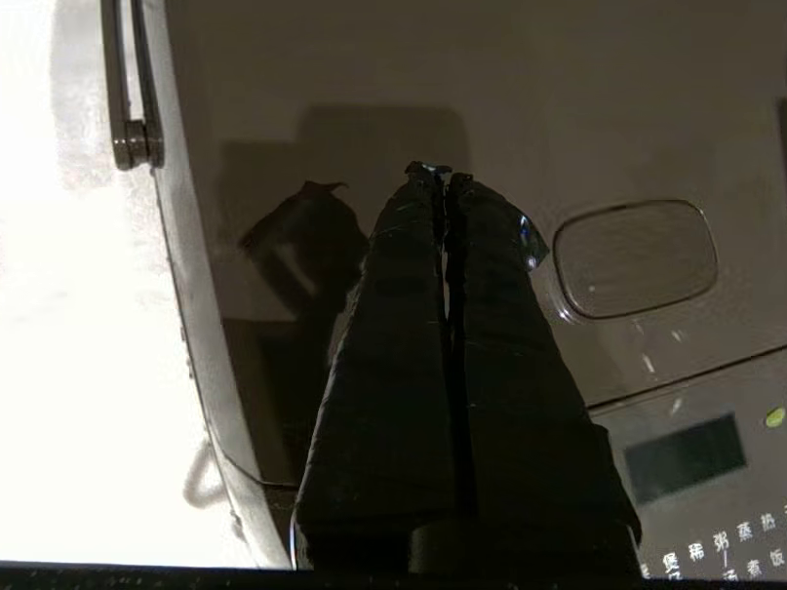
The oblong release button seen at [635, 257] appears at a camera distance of 18.4 cm.
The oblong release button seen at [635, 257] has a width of 3.1 cm.
